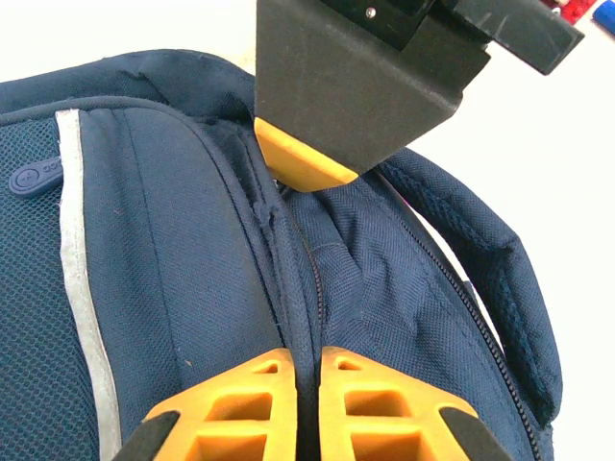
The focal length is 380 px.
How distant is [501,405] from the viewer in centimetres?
11.3

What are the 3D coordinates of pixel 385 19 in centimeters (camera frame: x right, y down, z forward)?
(1.5, -3.7, 6.6)

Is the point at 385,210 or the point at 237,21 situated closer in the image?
the point at 385,210

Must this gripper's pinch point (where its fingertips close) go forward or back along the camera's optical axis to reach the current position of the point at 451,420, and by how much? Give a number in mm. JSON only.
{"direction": "back", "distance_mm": 33}

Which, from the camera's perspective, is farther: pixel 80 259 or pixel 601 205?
pixel 601 205

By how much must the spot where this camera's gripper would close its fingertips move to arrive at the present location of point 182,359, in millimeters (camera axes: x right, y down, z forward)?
(-37, 3, 15)

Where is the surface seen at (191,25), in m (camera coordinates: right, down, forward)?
(-0.093, -0.169, 0.308)

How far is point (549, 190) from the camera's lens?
0.758 feet

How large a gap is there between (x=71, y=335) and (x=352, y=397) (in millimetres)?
88

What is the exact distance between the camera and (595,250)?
21.5 centimetres

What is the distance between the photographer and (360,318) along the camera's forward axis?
121mm

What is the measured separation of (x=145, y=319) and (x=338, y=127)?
79mm

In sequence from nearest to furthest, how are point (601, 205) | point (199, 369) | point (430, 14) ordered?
1. point (430, 14)
2. point (199, 369)
3. point (601, 205)

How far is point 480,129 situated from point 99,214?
9.25 inches

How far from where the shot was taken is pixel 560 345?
0.196m

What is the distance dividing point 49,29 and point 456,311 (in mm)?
387

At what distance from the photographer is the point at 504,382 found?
117 millimetres

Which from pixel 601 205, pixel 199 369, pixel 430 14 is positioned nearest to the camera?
pixel 430 14

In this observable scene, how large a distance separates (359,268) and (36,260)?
105mm

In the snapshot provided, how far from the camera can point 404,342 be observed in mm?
120

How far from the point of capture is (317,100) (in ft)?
0.286

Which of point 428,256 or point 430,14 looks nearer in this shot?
point 430,14

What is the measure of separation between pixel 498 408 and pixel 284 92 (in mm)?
109

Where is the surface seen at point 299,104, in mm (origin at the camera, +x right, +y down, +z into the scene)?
(-1, -31, 91)

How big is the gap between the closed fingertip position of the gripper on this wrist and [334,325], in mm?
26

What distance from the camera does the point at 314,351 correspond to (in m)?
0.086

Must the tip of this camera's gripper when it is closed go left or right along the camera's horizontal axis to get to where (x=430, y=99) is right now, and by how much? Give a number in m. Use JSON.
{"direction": "right", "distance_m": 0.022}
